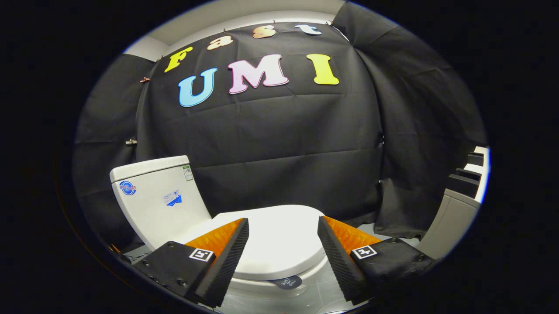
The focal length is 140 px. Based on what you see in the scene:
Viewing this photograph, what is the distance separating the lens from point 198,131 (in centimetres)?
80.9

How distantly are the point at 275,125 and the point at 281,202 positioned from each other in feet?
1.814

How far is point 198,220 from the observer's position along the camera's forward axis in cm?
45.8

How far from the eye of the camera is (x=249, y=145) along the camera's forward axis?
828mm

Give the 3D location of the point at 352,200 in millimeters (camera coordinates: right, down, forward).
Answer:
(494, 341, 878)

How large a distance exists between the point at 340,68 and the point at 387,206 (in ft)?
3.953

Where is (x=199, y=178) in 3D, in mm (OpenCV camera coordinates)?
(-583, 154, 848)

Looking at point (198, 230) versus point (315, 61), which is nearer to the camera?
point (198, 230)

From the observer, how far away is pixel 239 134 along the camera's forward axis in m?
0.821

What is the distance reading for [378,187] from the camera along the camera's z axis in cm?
86.6

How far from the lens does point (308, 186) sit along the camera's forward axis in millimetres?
860

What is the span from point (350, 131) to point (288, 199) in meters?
0.638

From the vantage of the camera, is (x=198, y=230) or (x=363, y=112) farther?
(x=363, y=112)

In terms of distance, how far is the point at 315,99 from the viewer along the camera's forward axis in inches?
30.91

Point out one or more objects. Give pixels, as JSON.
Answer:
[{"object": "dark round sticker", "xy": [288, 282]}, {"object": "white tank", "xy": [159, 199]}]

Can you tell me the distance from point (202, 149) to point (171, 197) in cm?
53.8

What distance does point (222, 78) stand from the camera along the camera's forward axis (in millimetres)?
759
